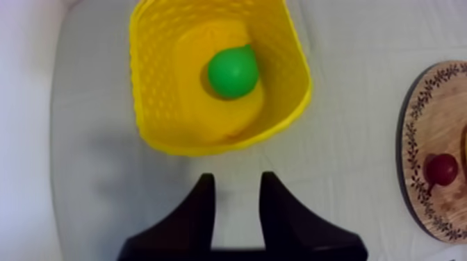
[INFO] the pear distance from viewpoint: 34 centimeters
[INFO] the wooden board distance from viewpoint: 35 centimeters
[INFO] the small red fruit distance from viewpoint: 31 centimeters
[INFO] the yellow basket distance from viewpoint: 30 centimeters
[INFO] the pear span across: 7 centimeters
